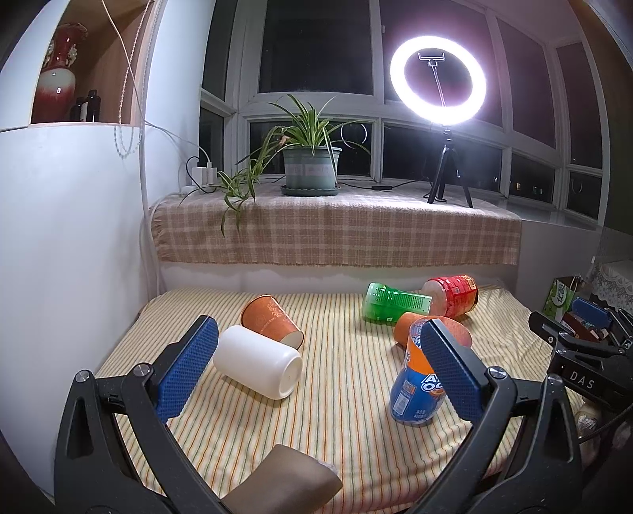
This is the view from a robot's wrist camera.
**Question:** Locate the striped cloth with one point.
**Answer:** (336,395)

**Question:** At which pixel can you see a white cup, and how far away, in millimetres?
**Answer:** (257,365), 243 millimetres

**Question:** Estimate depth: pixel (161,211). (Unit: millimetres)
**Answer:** 464 millimetres

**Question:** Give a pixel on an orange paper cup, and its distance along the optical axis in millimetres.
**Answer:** (271,322), 330 millimetres

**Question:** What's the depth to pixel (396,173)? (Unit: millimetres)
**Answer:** 1179 millimetres

